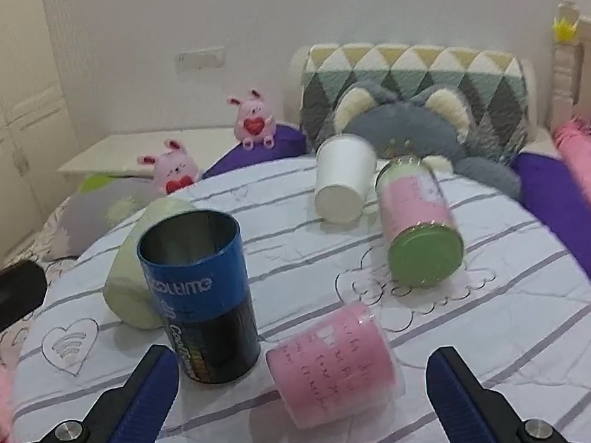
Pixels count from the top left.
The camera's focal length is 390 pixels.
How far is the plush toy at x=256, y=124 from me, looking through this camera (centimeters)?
98.8 cm

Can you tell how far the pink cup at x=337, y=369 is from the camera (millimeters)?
208 mm

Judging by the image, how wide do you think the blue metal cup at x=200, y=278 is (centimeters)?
5.8 cm

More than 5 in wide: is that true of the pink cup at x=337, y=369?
No

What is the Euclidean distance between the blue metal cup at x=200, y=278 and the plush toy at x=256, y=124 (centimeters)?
85.5 cm

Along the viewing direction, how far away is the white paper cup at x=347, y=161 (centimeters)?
41.3 cm

